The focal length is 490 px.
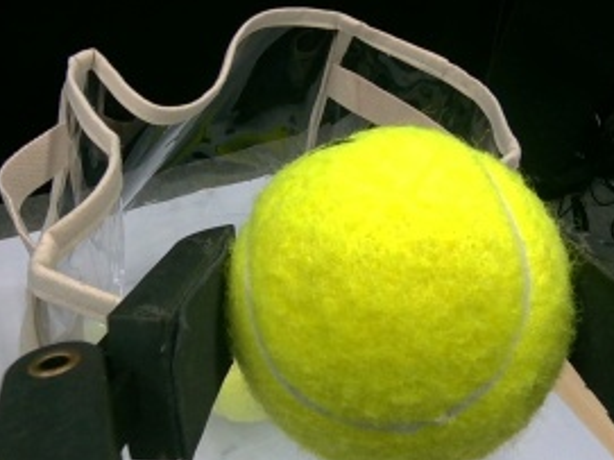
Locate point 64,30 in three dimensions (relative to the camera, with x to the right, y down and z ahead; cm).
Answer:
(-49.9, -41.4, 106.4)

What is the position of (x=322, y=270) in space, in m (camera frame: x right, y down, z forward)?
(0.002, 0.005, 0.061)

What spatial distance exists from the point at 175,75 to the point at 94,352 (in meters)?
1.223

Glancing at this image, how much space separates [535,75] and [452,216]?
1.502 m

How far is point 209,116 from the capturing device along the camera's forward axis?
31.4cm

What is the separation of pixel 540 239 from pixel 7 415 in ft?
0.226

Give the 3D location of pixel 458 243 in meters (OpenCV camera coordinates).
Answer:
(0.019, 0.002, 0.059)

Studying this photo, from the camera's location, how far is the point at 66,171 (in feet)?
0.940

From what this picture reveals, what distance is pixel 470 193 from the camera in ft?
0.204

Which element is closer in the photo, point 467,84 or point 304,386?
point 304,386

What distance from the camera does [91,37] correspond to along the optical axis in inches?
42.82

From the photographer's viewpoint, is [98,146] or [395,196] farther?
[98,146]

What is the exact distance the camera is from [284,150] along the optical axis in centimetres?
41.3

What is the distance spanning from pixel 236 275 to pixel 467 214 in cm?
3.6

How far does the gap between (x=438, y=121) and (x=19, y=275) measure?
346mm

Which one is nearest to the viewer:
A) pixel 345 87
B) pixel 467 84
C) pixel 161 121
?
pixel 161 121

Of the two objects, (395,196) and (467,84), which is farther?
(467,84)

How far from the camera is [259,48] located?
1.021 ft

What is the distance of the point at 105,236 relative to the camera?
197 mm

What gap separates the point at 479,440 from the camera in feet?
0.213

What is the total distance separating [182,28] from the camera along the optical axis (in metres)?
1.129

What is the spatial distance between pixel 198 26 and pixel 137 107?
97.5 centimetres

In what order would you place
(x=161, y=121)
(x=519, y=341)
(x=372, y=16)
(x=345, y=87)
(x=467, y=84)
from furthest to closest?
1. (x=372, y=16)
2. (x=345, y=87)
3. (x=467, y=84)
4. (x=161, y=121)
5. (x=519, y=341)
